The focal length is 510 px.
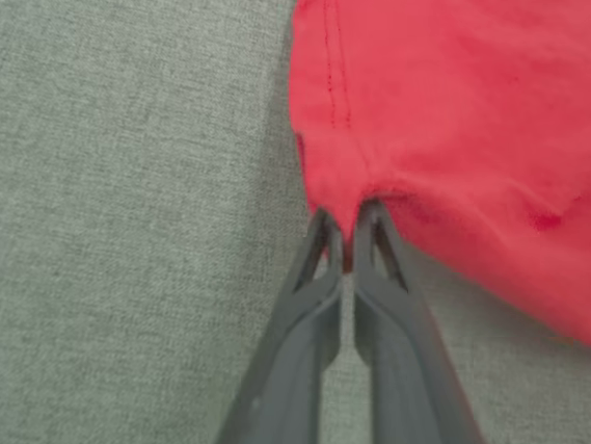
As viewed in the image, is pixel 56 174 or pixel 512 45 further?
pixel 512 45

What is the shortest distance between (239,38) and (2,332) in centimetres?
12.3

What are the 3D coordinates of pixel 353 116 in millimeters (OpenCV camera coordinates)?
(20, -36, 172)

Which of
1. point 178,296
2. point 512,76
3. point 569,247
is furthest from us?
point 512,76

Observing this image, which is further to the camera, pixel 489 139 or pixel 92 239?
pixel 489 139

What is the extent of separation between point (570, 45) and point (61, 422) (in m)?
0.26

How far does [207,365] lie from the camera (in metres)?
0.14

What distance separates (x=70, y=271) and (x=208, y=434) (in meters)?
0.06

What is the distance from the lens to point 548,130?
0.20 m

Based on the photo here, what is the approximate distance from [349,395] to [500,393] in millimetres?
50

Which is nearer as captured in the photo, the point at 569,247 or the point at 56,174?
the point at 56,174

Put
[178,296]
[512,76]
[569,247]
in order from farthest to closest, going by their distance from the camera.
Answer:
[512,76]
[569,247]
[178,296]

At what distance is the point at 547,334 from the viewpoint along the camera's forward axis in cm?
17.2

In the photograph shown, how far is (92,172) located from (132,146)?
1.4 cm

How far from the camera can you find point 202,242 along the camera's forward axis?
0.15 m

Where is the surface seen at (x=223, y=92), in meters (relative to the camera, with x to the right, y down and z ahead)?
(-0.024, -0.045, 0.178)

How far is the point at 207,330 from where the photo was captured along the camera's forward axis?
0.15 m

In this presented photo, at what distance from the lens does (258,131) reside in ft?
0.57

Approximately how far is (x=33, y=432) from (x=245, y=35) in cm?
14.3

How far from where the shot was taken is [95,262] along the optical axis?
0.15 metres

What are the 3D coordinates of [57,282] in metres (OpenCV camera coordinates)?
(-0.063, 0.016, 0.142)

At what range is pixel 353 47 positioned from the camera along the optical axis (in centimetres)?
19.7

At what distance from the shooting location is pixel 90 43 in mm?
174
